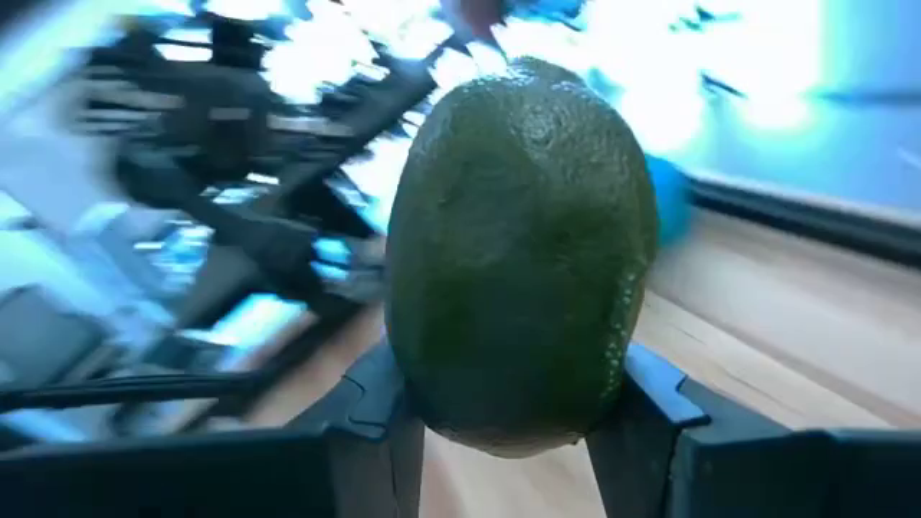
| the green oval fruit maximum length | 65 millimetres |
| the green oval fruit width | 43 millimetres |
